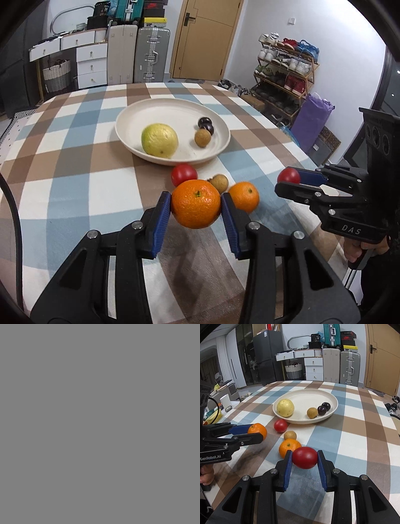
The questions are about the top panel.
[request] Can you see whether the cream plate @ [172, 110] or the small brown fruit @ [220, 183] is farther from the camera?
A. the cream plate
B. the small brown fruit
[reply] A. the cream plate
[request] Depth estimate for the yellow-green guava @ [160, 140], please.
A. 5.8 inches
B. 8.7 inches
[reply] B. 8.7 inches
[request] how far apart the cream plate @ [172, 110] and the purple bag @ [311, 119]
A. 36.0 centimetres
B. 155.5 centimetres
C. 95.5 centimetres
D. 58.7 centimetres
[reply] B. 155.5 centimetres
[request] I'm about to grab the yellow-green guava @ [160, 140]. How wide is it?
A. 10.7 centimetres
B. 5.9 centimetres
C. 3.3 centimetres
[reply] B. 5.9 centimetres
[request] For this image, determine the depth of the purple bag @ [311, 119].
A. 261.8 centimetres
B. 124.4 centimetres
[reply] B. 124.4 centimetres
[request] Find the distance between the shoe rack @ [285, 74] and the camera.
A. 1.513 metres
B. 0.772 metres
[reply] A. 1.513 metres
